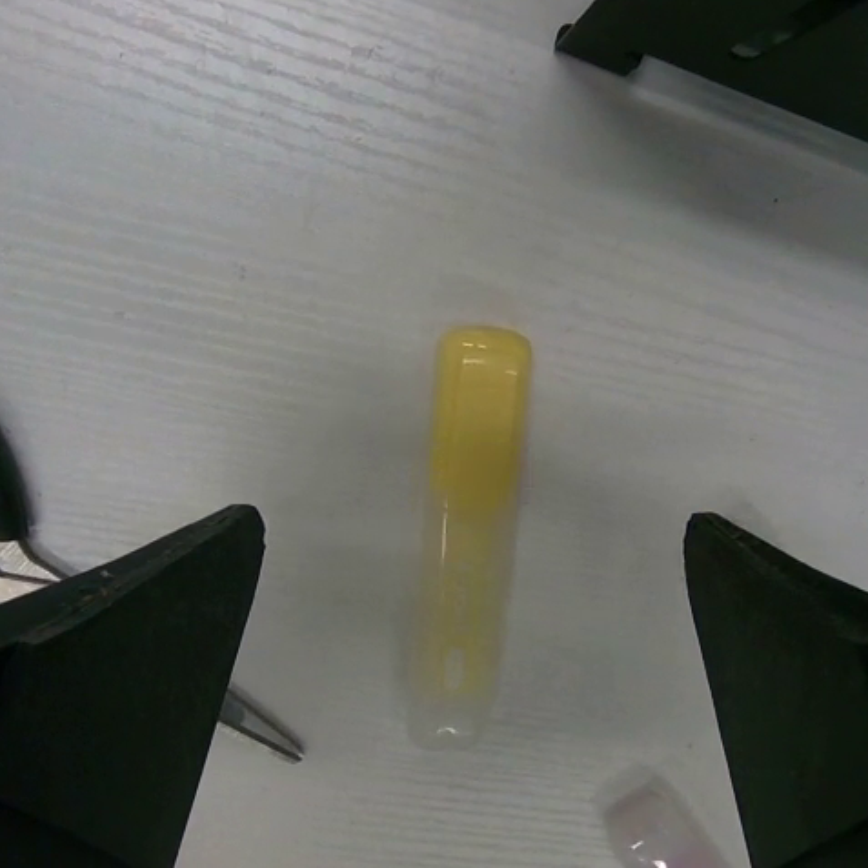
1. Would it be a mistake to describe the yellow marker @ [470, 526] as being to the right of the pink-purple marker @ [657, 830] in this photo?
yes
2. With y measured upward from the image's bottom edge, is the y of the yellow marker @ [470, 526] greater than the y of the pink-purple marker @ [657, 830]?
yes
3. Trimming the image from the top edge downward, which of the yellow marker @ [470, 526] or the pink-purple marker @ [657, 830] stays visible longer?
the pink-purple marker
4. To drop the pink-purple marker @ [657, 830] out of the shot soonest, which way should the camera pan, right or left?
left
